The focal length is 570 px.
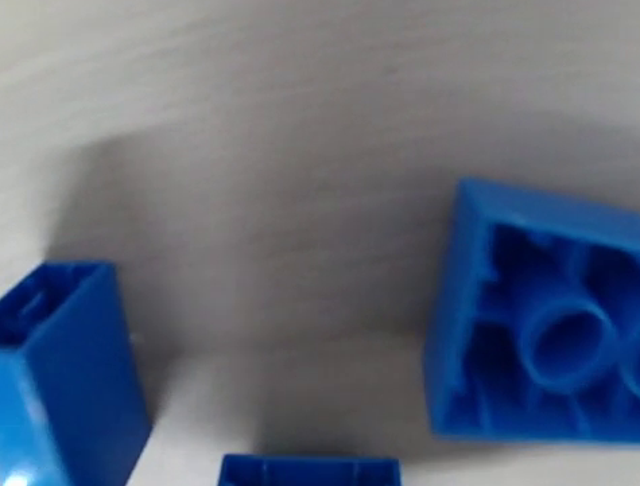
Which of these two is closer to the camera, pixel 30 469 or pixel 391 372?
pixel 30 469

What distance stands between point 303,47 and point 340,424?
6.5 centimetres

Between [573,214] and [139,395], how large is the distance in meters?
0.079

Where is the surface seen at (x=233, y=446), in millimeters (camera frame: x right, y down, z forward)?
(-17, 39, 104)

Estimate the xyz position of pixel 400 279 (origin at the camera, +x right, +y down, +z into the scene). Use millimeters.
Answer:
(13, 6, 89)

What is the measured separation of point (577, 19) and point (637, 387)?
5.3 centimetres

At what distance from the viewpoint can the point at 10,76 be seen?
0.081 meters

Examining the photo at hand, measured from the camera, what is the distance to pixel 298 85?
0.262 feet

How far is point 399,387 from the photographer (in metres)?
0.097

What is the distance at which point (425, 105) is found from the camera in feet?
0.261

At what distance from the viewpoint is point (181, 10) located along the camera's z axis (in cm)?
7.7

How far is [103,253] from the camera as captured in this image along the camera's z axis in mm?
91

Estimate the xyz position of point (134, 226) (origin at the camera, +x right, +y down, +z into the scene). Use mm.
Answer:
(-30, -3, 89)

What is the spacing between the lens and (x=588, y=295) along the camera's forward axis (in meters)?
0.066

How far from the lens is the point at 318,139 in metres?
0.082

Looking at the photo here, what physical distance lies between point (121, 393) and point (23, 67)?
58 millimetres

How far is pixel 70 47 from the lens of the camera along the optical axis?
79 millimetres

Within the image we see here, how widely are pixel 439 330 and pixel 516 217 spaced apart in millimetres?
24

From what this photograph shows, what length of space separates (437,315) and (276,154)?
3.4 cm

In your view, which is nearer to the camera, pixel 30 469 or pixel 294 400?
pixel 30 469
